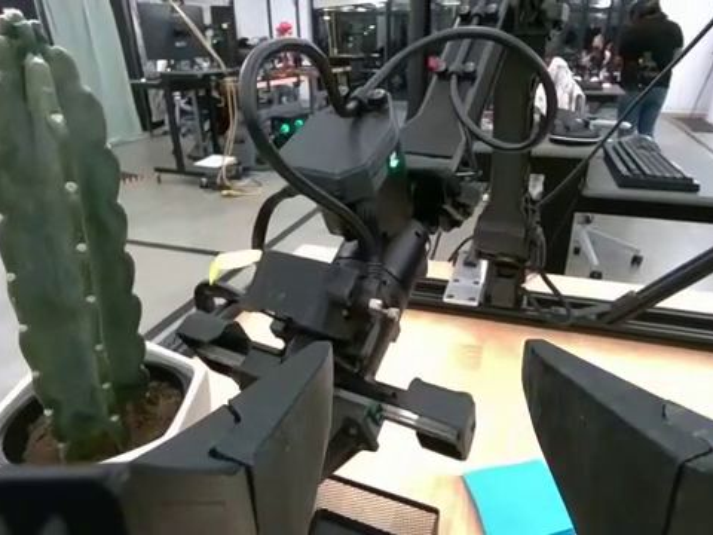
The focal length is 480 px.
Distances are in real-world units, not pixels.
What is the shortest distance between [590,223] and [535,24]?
3.212 m

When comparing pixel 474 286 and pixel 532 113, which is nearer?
pixel 532 113

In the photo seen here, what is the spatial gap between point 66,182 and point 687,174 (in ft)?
3.924

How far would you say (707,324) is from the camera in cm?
61.7

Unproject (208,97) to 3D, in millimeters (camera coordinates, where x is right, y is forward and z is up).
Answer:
(-1385, 4598, 1600)

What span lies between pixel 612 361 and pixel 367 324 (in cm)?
45.1

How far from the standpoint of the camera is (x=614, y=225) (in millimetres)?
3323

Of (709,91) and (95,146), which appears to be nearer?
(95,146)

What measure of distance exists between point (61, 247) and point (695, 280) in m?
0.646

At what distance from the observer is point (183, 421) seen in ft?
1.020

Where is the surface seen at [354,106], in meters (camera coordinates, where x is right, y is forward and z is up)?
(-0.001, 0.272, 0.091)

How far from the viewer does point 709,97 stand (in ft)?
17.108

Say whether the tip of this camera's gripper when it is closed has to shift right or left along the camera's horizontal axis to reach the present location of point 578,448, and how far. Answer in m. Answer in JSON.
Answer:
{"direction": "right", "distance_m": 0.022}

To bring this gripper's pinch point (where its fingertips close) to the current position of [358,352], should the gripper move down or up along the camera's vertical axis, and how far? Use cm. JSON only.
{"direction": "down", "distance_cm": 2.6}

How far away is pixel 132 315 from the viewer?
30.8cm

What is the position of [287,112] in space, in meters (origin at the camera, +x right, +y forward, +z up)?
(-0.755, 5.356, 1.710)

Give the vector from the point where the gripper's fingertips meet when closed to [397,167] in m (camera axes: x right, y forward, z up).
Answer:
(0.008, 0.167, 0.078)

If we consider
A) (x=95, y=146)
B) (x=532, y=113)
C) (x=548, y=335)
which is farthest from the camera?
(x=548, y=335)

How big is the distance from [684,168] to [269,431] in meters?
1.333

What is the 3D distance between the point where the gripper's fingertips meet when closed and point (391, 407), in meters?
0.153

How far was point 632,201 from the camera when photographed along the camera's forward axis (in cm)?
100.5

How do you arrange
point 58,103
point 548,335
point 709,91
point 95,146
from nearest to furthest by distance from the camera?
point 58,103
point 95,146
point 548,335
point 709,91

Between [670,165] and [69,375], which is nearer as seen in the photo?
[69,375]

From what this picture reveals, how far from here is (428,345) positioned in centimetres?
62.1

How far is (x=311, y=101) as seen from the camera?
584.9 centimetres

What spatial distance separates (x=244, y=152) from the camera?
490.1 cm

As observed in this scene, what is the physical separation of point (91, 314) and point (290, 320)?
12.1 cm
